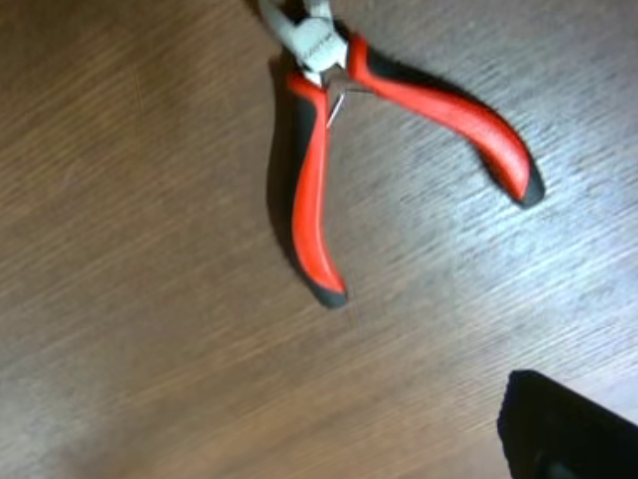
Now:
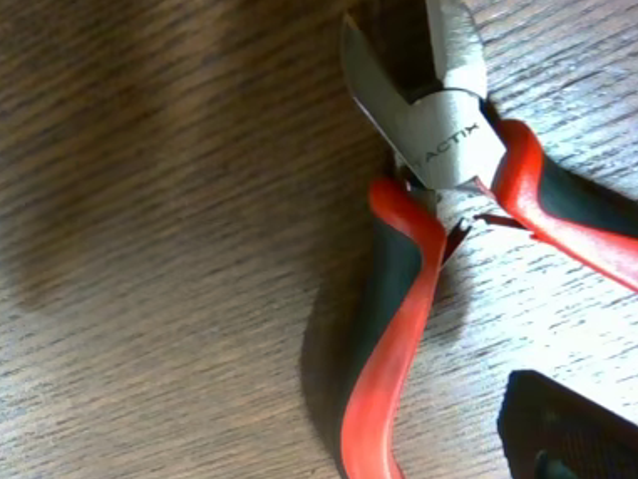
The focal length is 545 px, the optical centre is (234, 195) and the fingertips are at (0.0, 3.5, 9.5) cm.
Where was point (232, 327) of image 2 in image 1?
[225, 179]
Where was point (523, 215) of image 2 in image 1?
[361, 77]
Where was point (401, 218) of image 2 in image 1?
[302, 88]
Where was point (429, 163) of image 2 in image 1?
[311, 57]
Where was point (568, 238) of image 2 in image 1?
[390, 91]
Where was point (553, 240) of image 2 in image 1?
[385, 93]
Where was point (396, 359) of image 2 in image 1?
[314, 171]
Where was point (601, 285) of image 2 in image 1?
[434, 132]
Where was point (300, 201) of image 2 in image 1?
[253, 93]
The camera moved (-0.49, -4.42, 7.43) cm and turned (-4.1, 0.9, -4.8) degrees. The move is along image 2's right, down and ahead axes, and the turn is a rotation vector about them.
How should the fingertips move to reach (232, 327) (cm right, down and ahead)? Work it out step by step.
In image 1: (225, 179)
Lens distortion: small
With the camera's turn undone = (225, 179) rotated by (4.1, -0.9, 4.8) degrees = (219, 139)
Shift in y = 139 − 327 = -188 px
Pixels from centre = 139 − 195 = -56 px
Depth = (focal length × move down − pixels from centre × move ahead) ÷ shift = (545 × (-4.42) − (-56) × 7.43) ÷ (-188) = (-2408.9 − (-416.08)) ÷ (-188) = -1992.82 ÷ (-188) = 10.6 cm
Right of the camera = (x − centre x) × depth ÷ focal length = (232 − 234) × 10.6 ÷ 545 = 0.0 cm
Down from the camera = (y − centre y) × depth ÷ focal length = (327 − 195) × 10.6 ÷ 545 = 2.6 cm
Offset = (right, down, depth) − fingertips = (0.0, 2.6, 10.6) − (0.0, 3.5, 9.5) = (0.0, -0.9, 1.1) cm
Between the fingers? maybe
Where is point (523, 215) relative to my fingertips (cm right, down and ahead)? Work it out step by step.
In image 1: (361, 77)
Lens distortion: small
With the camera's turn undone = (361, 77) rotated by (4.1, -0.9, 4.8) degrees = (365, 47)
Shift in y = 47 − 215 = -168 px
Pixels from centre = 47 − 195 = -148 px
Depth = (focal length × move down − pixels from centre × move ahead) ÷ shift = (545 × (-4.42) − (-148) × 7.43) ÷ (-168) = (-2408.9 − (-1099.64)) ÷ (-168) = -1309.26 ÷ (-168) = 7.8 cm
Right of the camera = (x − centre x) × depth ÷ focal length = (523 − 234) × 7.8 ÷ 545 = 4.1 cm
Down from the camera = (y − centre y) × depth ÷ focal length = (215 − 195) × 7.8 ÷ 545 = 0.3 cm
Offset = (right, down, depth) − fingertips = (4.1, 0.3, 7.8) − (0.0, 3.5, 9.5) = (4.1, -3.2, -1.7) cm
Between the fingers? no
